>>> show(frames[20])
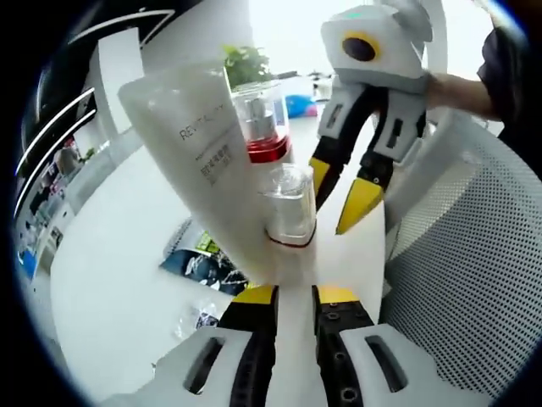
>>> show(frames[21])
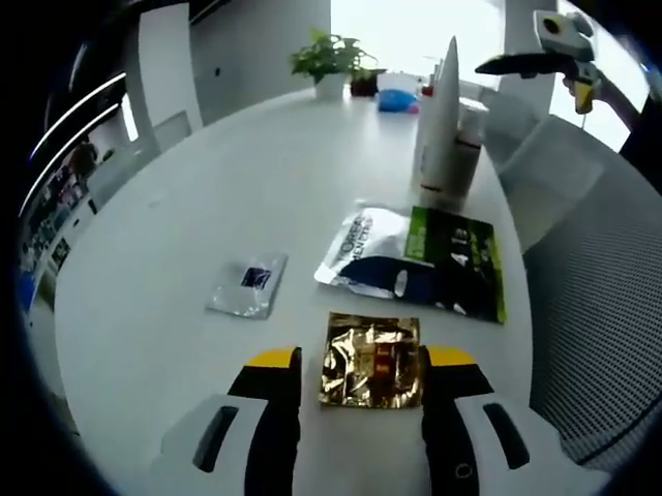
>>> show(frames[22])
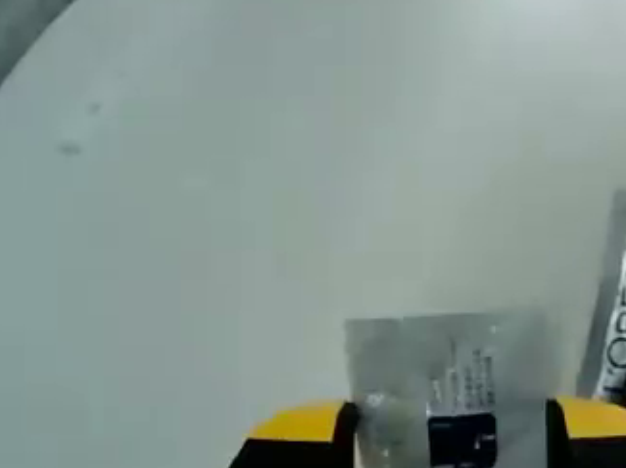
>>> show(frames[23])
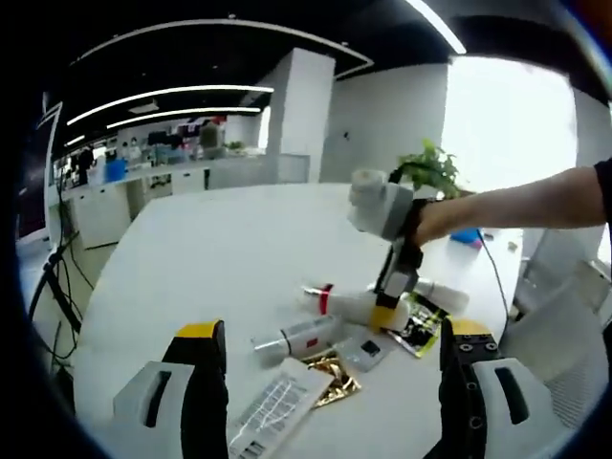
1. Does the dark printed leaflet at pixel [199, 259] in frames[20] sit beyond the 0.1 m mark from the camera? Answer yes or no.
yes
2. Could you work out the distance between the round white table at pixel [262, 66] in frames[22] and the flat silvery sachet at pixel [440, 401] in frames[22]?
0.235 m
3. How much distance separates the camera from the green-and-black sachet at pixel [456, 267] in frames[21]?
Maybe 0.172 m.
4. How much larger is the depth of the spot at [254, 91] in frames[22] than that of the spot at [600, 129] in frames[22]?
by 0.092 m
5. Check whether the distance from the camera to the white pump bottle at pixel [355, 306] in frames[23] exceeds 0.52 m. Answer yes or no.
no
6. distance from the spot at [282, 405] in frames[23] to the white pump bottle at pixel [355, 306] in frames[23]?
Just about 0.165 m.
